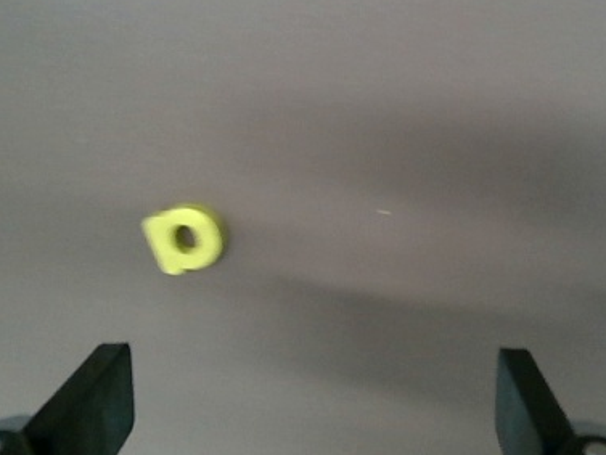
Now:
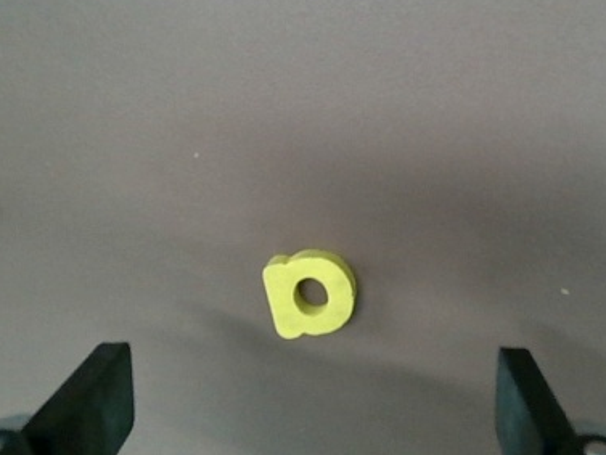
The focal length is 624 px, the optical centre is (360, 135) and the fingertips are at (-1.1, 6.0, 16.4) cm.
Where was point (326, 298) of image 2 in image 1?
[199, 239]
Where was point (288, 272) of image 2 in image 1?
[163, 222]
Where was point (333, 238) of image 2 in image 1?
[222, 191]
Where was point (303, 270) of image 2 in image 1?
[175, 220]
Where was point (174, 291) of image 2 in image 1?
[81, 249]
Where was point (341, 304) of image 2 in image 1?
[211, 243]
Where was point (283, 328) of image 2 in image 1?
[168, 267]
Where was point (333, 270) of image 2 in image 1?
[201, 217]
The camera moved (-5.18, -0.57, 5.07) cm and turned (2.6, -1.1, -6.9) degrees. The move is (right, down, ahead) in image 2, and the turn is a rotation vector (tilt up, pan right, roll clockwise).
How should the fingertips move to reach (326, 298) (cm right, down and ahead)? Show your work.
Same point in image 1: (199, 239)
Lens distortion: small
Corrected for the turn = (199, 239) rotated by (-2.6, 1.1, 6.9) degrees = (197, 248)
Shift in x = 197 − 326 = -129 px
Pixels from centre = 197 − 360 = -163 px
Depth = (focal length × move right − pixels from centre × move ahead) ÷ shift = (624 × (-5.18) − (-163) × 5.07) ÷ (-129) = (-3232.32 − (-826.41)) ÷ (-129) = -2405.91 ÷ (-129) = 18.7 cm
Right of the camera = (x − centre x) × depth ÷ focal length = (326 − 360) × 18.7 ÷ 624 = -1.0 cm
Down from the camera = (y − centre y) × depth ÷ focal length = (298 − 135) × 18.7 ÷ 624 = 4.9 cm
Offset = (right, down, depth) − fingertips = (-1.0, 4.9, 18.7) − (-1.1, 6.0, 16.4) = (0.1, -1.1, 2.3) cm
Between the fingers? no
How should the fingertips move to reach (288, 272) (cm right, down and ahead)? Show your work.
Same point in image 1: (163, 222)
Lens distortion: small
Corrected for the turn = (163, 222) rotated by (-2.6, 1.1, 6.9) degrees = (164, 227)
Shift in x = 164 − 288 = -124 px
Pixels from centre = 164 − 360 = -196 px
Depth = (focal length × move right − pixels from centre × move ahead) ÷ shift = (624 × (-5.18) − (-196) × 5.07) ÷ (-124) = (-3232.32 − (-993.72)) ÷ (-124) = -2238.6 ÷ (-124) = 18.1 cm
Right of the camera = (x − centre x) × depth ÷ focal length = (288 − 360) × 18.1 ÷ 624 = -2.1 cm
Down from the camera = (y − centre y) × depth ÷ focal length = (272 − 135) × 18.1 ÷ 624 = 4.0 cm
Offset = (right, down, depth) − fingertips = (-2.1, 4.0, 18.1) − (-1.1, 6.0, 16.4) = (-1.0, -2.0, 1.7) cm
Between the fingers? no
